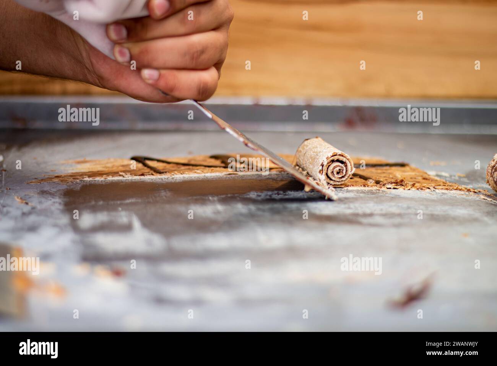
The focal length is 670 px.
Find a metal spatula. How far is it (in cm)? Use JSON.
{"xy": [268, 154], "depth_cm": 41.6}
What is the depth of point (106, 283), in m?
0.329
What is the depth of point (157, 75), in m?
0.425
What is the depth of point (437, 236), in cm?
37.9
